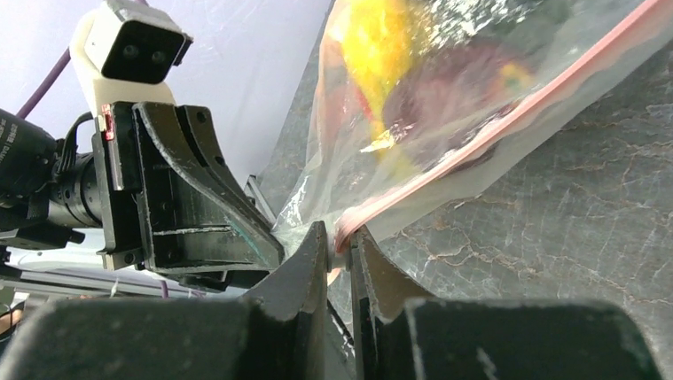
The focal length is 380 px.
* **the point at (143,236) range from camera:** 226 mm.
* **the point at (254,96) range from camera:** 749 mm.
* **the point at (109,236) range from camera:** 221 mm.
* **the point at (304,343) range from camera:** 68 mm.
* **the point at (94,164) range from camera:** 222 mm.
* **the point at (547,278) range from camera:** 213 mm.
